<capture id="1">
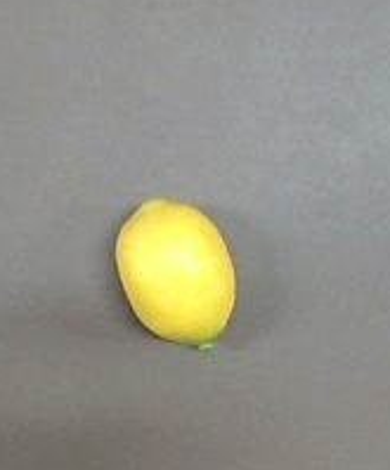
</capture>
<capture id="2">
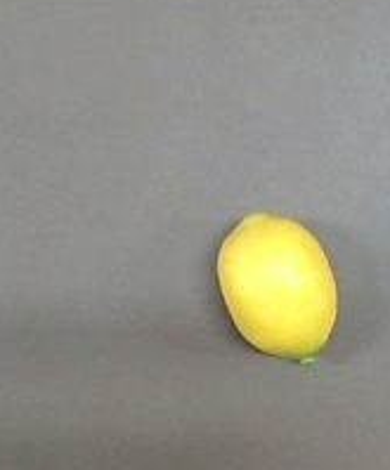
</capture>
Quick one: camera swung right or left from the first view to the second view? Left.
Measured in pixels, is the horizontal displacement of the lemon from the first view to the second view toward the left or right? Right.
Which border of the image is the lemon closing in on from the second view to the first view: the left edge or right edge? Left edge.
